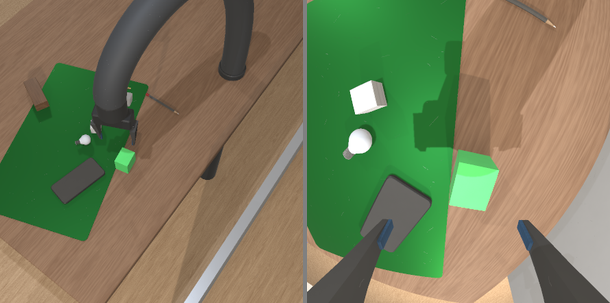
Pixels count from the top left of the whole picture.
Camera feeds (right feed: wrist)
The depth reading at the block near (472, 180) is 16 cm.
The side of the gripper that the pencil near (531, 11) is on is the right.
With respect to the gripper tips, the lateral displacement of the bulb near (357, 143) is 11 cm to the left.
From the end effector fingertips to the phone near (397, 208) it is 15 cm.
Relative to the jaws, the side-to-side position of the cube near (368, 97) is 9 cm to the left.
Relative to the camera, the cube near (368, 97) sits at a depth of 15 cm.
